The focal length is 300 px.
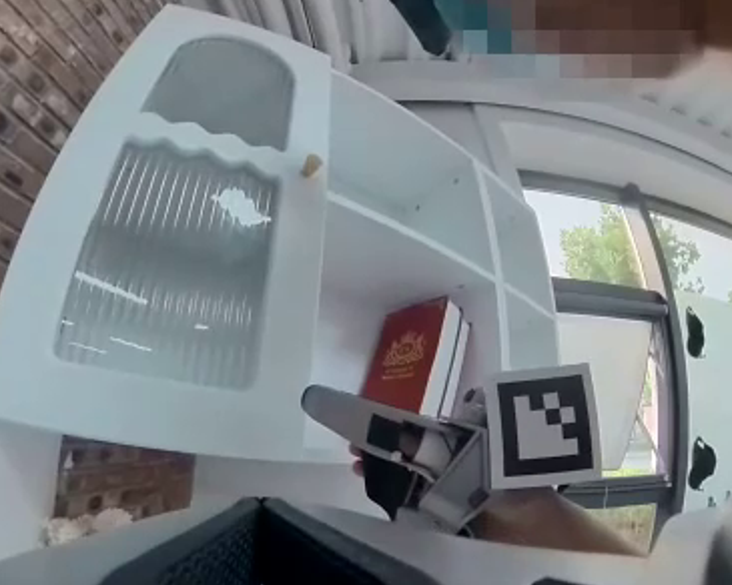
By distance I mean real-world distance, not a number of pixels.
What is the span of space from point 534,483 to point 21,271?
39.5 centimetres

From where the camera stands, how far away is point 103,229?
213mm

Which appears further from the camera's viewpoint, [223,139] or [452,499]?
[223,139]

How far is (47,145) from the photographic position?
336 mm

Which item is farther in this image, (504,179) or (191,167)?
(504,179)

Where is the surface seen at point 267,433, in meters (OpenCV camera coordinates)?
(-0.082, 0.125, 0.238)

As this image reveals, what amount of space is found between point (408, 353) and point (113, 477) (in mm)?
721

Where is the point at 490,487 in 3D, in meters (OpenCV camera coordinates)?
(0.073, 0.099, 0.144)

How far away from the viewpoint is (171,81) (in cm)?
31.0

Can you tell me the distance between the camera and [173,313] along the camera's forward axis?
0.23 metres

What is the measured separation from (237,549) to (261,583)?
0.093 feet

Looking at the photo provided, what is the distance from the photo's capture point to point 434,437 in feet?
0.58

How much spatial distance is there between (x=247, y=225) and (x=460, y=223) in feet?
1.78

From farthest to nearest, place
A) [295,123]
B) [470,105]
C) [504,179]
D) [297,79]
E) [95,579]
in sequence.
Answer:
1. [470,105]
2. [504,179]
3. [297,79]
4. [295,123]
5. [95,579]

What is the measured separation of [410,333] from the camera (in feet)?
1.98

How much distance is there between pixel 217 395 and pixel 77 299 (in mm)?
154

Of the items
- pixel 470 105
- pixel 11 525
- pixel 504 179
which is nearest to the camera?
pixel 11 525

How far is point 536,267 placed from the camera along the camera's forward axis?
2.770 ft

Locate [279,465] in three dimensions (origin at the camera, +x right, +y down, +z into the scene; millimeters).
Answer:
(-244, 540, 814)

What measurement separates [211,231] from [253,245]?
0.149 feet

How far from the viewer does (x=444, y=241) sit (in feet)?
2.45

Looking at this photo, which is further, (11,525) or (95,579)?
(11,525)

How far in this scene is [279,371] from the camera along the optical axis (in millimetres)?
264
